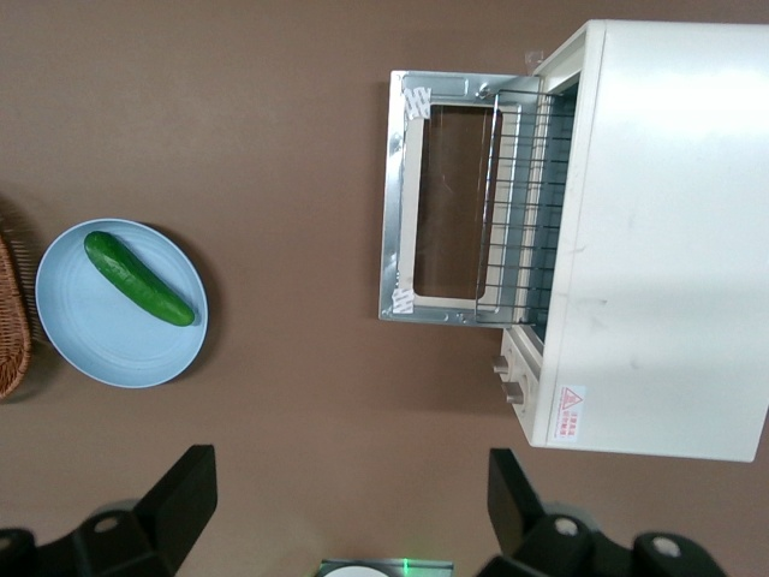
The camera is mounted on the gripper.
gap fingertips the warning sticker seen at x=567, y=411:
309 mm
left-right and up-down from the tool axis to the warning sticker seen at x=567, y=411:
right: 166 mm, down: 87 mm
